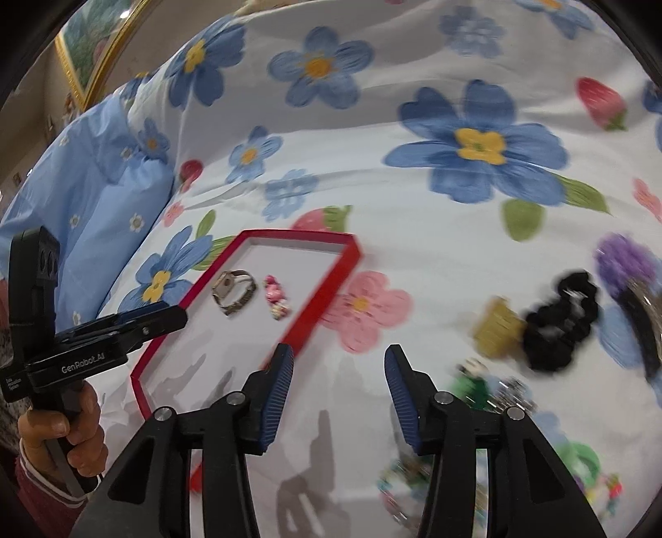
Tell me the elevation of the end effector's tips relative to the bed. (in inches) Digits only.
2.7
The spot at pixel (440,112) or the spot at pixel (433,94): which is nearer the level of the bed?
spot at pixel (440,112)
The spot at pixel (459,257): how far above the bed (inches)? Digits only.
0.0
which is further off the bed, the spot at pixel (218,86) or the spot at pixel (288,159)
spot at pixel (218,86)
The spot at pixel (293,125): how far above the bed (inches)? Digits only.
2.7
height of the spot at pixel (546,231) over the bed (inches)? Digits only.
0.0
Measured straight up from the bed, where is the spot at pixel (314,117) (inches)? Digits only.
2.8
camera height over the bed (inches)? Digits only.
7.3
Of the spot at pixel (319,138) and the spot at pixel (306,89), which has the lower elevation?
spot at pixel (319,138)
